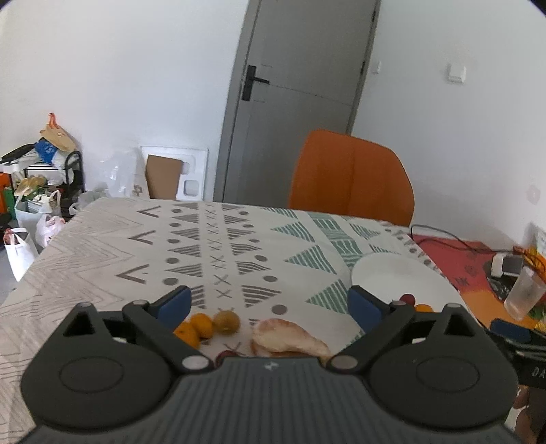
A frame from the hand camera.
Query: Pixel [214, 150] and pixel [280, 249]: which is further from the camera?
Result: Pixel [214, 150].
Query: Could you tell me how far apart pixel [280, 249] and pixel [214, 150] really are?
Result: 134.1cm.
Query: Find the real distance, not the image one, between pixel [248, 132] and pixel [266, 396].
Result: 163.6cm.
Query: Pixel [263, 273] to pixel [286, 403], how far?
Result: 28.7cm.
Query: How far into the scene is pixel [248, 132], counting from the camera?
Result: 154.2cm.
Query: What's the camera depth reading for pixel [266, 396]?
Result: 4.7cm.
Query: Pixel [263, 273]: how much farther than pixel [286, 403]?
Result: 28.6cm.
